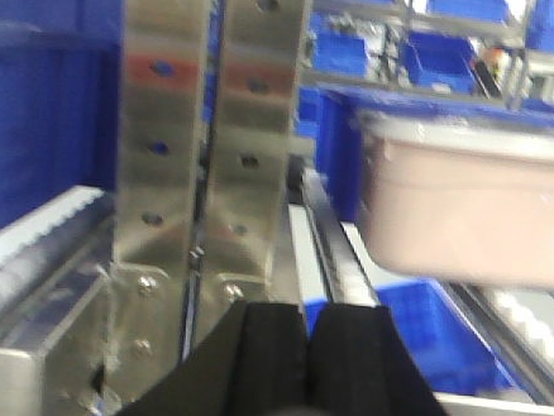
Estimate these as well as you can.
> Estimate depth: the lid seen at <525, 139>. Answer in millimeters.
553
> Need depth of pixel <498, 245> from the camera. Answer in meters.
0.59
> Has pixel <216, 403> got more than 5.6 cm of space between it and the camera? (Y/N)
Y.
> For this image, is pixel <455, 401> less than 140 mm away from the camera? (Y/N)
N.
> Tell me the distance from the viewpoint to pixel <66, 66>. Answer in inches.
24
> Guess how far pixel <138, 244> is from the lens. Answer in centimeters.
41
